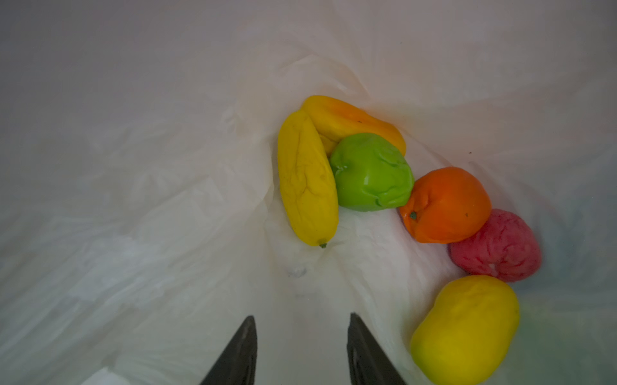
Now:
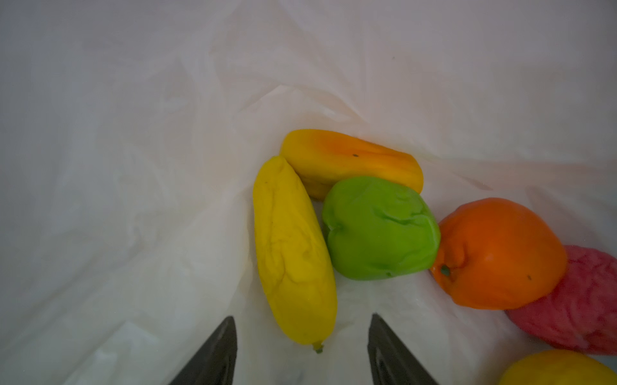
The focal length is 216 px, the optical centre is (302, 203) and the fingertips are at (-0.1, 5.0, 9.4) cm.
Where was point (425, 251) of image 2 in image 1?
[403, 188]
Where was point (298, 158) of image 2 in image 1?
[317, 115]
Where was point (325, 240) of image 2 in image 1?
[334, 175]
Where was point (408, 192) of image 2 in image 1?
[396, 147]
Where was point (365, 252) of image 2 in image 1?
[363, 183]
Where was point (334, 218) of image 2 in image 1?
[341, 161]
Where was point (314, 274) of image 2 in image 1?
[327, 190]
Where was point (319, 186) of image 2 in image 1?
[329, 142]
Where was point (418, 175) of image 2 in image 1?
[402, 145]
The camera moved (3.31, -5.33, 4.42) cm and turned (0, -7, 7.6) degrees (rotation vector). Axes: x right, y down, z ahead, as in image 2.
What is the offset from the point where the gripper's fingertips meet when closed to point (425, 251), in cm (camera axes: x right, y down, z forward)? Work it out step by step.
Match in image 1: (403, 188)
Lens distortion: small
Corrected for the turn = (403, 188) rotated by (0, 7, -7.6) degrees = (434, 171)
Shift in y = 171 - 251 = -80 px
Pixels from centre = 171 - 203 = -32 px
Depth = (focal length * move down - pixels from centre * move ahead) / shift = (216 * (-5.33) - (-32) * 4.42) / (-80) = (-1151.28 - (-141.44)) / (-80) = -1009.84 / (-80) = 12.6 cm
Right of the camera ~ 7.2 cm
Down from the camera ~ 2.6 cm
From the fingertips = (right, down, depth) - fingertips = (7.2, 2.6, 12.6) - (-0.1, 5.0, 9.4) = (7.3, -2.4, 3.2) cm
Is that point where the fingertips would close? no
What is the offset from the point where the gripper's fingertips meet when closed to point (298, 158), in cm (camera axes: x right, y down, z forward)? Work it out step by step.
Match in image 1: (317, 115)
Lens distortion: small, but non-square pixels can throw off triangulation
Estimated depth ~ 16.9 cm
Right of the camera ~ -0.3 cm
Down from the camera ~ -3.3 cm
From the fingertips = (right, down, depth) - fingertips = (-0.3, -3.3, 16.9) - (-0.1, 5.0, 9.4) = (-0.2, -8.3, 7.5) cm
Is that point where the fingertips would close? no
